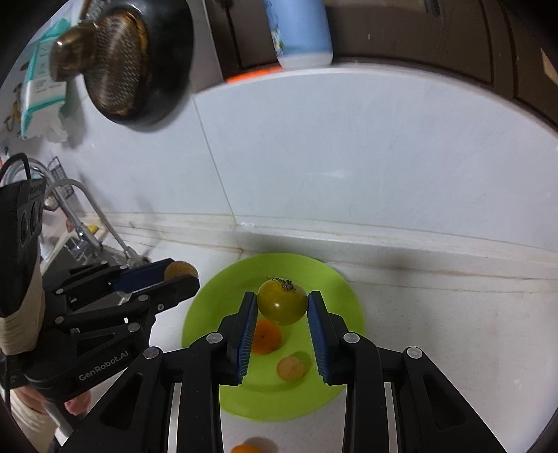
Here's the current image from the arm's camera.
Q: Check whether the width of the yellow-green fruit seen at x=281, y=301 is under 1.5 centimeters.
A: No.
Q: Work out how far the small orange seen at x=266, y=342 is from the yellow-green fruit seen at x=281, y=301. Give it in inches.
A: 4.8 inches.
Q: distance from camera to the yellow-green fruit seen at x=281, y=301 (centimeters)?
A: 11.1 centimeters.
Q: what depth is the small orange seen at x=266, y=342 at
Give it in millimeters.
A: 206 millimeters.
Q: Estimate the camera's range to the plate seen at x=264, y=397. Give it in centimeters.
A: 18.0 centimeters.
